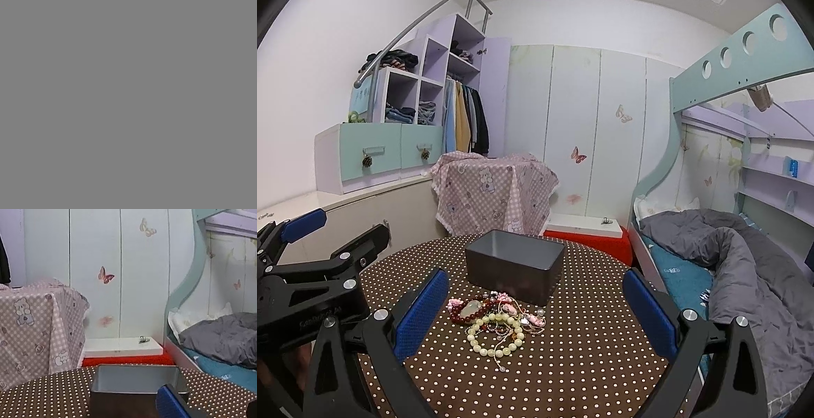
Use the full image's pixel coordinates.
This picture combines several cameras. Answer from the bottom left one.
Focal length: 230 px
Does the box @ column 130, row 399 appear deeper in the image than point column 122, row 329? No
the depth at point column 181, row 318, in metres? Roughly 1.739 m from the viewpoint.
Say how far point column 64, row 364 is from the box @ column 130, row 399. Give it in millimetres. Roughly 723 mm.
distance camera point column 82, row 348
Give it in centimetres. 145.4 cm or so.
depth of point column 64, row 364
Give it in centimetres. Its depth is about 94.9 cm.
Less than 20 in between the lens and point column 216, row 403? Yes
